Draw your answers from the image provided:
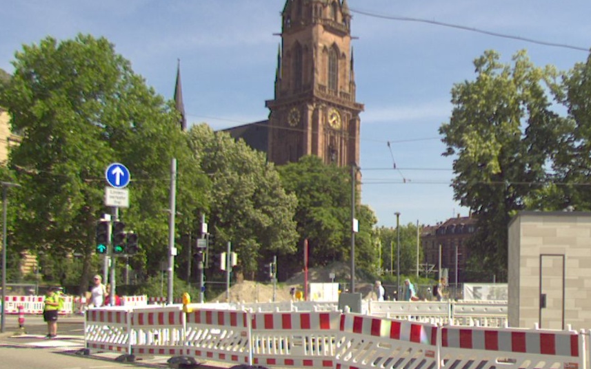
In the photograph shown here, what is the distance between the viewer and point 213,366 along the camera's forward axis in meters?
14.8

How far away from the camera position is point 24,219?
5254 cm

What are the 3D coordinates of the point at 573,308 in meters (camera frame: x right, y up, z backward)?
(4.97, -2.13, -11.67)

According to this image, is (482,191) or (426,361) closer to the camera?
(426,361)

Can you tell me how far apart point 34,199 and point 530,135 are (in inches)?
1528

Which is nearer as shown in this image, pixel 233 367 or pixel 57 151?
pixel 233 367

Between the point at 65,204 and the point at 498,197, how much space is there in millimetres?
31218

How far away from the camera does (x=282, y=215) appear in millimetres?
65589

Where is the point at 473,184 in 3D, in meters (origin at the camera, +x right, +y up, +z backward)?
(13.17, 0.06, -49.92)

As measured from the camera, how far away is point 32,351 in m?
18.0

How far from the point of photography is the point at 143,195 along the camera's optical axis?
187 ft

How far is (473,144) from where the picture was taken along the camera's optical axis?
5096 cm

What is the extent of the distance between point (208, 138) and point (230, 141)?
3391 mm

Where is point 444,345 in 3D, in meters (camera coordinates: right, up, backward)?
(1.98, -2.07, -8.83)

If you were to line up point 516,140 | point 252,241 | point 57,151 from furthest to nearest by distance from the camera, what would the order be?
point 252,241 > point 57,151 > point 516,140

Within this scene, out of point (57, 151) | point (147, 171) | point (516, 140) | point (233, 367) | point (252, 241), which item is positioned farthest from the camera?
point (252, 241)

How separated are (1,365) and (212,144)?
2148 inches

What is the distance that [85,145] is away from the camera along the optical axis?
53.0 metres

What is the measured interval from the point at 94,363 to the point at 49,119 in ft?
140

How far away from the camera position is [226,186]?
65507 mm

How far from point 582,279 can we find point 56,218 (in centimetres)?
4536

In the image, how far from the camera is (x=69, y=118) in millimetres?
53394
